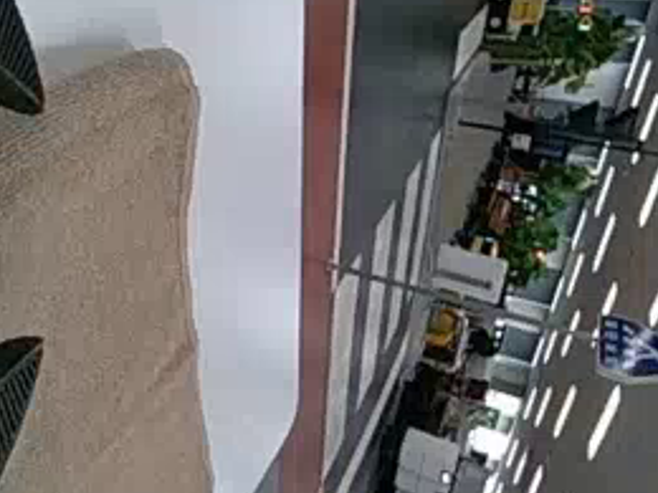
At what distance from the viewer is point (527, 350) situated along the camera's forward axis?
42.552 ft

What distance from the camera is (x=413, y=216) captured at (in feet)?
19.692

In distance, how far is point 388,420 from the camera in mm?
8005

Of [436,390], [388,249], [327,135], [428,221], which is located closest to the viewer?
[327,135]

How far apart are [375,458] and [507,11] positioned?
6548mm

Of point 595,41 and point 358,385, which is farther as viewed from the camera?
point 595,41

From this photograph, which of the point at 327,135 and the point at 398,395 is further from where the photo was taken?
the point at 398,395

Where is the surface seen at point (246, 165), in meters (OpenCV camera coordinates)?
(-0.067, -0.065, 0.437)

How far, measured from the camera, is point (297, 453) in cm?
411.6

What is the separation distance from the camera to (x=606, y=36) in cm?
865.0

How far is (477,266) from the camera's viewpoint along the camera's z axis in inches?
305.24

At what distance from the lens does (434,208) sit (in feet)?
23.485

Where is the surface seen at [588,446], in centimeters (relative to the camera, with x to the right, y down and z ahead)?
(331.6, 259.2, 775.1)

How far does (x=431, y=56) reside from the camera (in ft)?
16.930

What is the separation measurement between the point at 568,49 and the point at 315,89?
6859mm

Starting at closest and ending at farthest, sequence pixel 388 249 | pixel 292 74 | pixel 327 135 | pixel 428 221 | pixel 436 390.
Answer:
pixel 292 74 < pixel 327 135 < pixel 388 249 < pixel 428 221 < pixel 436 390

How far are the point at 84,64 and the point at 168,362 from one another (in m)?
0.205

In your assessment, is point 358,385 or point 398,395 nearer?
point 358,385

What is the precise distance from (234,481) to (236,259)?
27.0 cm

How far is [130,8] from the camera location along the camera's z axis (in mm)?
273

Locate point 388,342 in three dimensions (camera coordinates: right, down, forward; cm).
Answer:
(65.2, 110.3, 652.7)

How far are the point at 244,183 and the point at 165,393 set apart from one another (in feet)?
0.567

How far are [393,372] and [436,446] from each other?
1.686m
